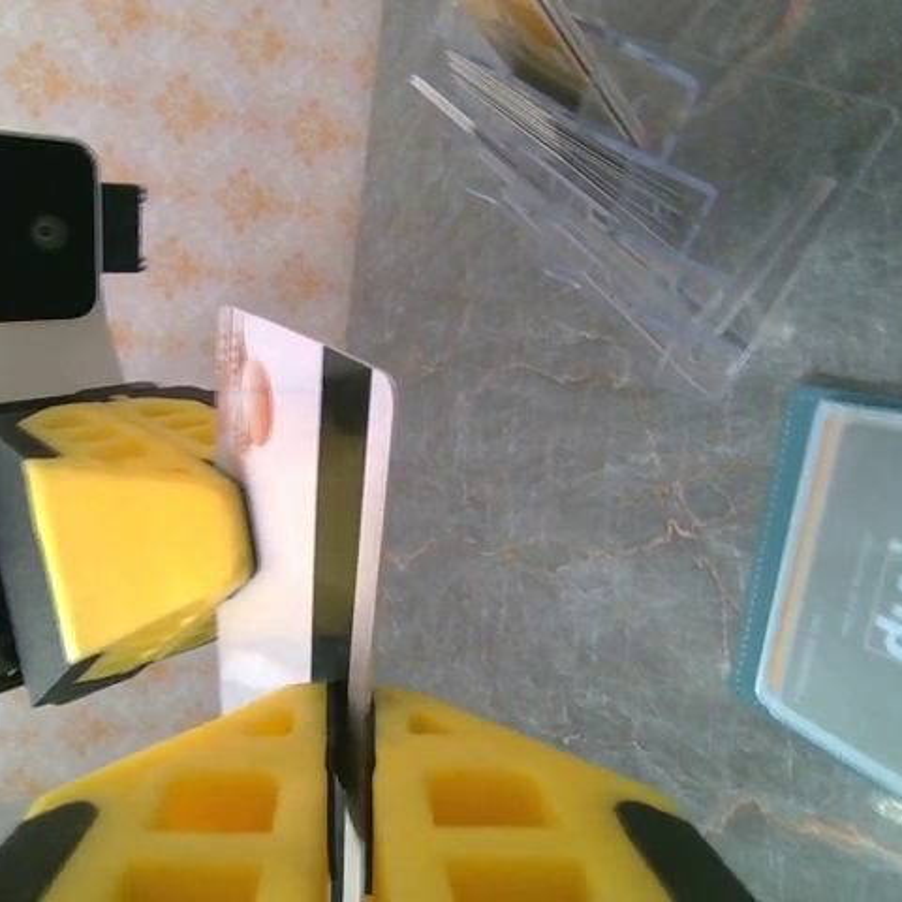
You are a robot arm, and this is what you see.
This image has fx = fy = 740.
<question>How far do the fingertips need to slide left or right to match up with the card @ 311,489? (Unit: centimetres) Digits only. Count right as positive.</question>
<answer>-0.6</answer>
<question>From the hand camera, give the card @ 311,489's vertical offset from the gripper centerline. (Unit: centimetres) Digits only. Positive means up.</question>
<answer>+2.7</answer>
<question>Measured only along the gripper's pointing direction, how far away from the fingertips is the card @ 311,489? (Unit: centimetres) Digits only.</question>
<answer>1.3</answer>
